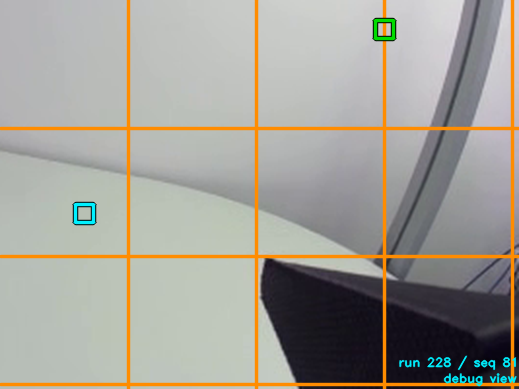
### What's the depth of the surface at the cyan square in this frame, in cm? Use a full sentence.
The distance between the lens and the surface at the cyan square is 59.4 cm.

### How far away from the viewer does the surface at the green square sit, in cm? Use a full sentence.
The depth of the surface at the green square is 83.2 cm.

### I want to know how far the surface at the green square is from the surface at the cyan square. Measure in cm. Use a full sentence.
A straight line from the surface at the green square to the surface at the cyan square would be 66.3 cm long.

